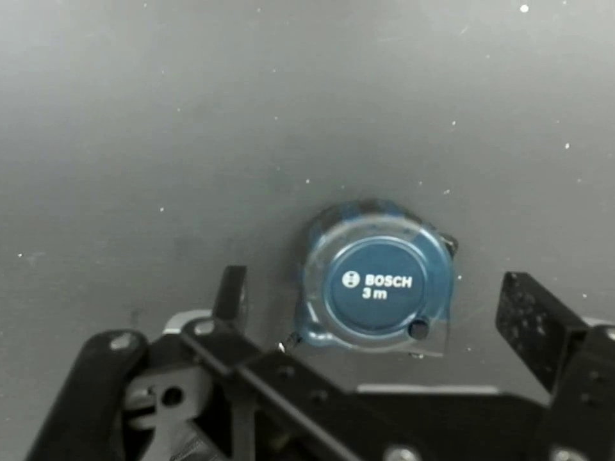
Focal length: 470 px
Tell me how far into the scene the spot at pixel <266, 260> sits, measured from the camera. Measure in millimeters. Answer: Approximately 213 mm.
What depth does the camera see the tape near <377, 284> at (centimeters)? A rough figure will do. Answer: Roughly 18 cm from the viewpoint.
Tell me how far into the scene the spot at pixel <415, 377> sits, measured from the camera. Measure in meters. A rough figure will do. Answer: 0.23 m, roughly.
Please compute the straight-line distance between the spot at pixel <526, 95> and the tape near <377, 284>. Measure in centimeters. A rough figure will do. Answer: I get 10 cm.
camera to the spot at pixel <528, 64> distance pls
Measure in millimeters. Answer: Looks like 200 mm.
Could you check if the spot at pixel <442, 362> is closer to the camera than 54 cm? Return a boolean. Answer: True
